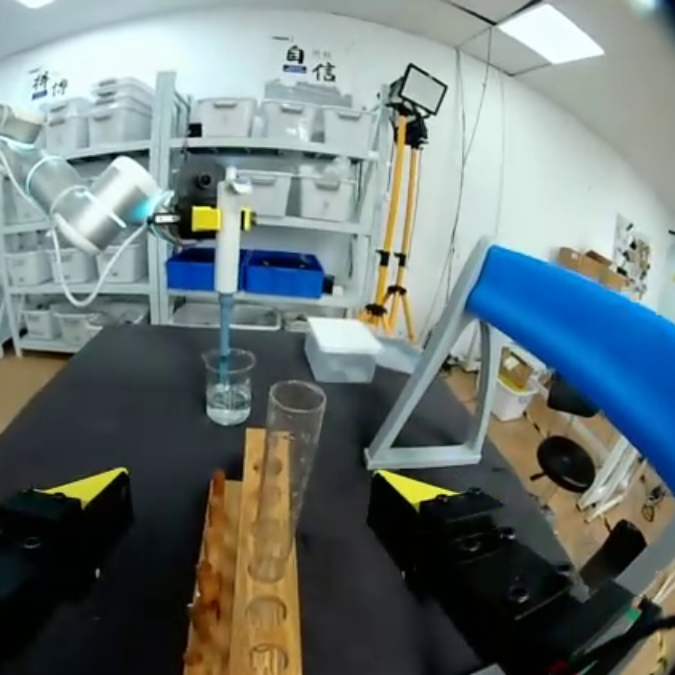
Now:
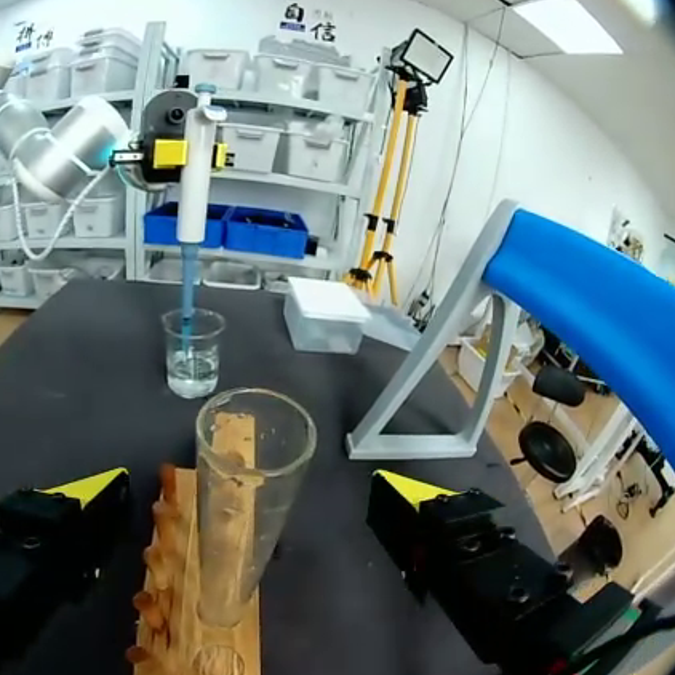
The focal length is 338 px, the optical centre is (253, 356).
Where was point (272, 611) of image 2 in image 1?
[305, 593]
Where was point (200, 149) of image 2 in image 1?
[231, 216]
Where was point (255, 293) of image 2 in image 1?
[277, 333]
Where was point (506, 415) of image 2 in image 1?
[525, 433]
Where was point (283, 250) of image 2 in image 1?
[301, 290]
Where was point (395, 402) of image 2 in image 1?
[401, 417]
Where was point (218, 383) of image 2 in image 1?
[251, 412]
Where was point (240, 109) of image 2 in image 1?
[252, 155]
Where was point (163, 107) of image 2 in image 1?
[192, 172]
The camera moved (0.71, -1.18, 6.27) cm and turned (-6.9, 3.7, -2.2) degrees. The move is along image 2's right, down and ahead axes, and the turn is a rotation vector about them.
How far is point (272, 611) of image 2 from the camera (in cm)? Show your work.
Match in image 1: (305, 593)
Lens distortion: too large to triangulate
Depth ≈ 18.5 cm
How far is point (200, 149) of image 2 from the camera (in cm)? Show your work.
Match in image 1: (231, 216)
Lens distortion: too large to triangulate
Depth ≈ 23.9 cm
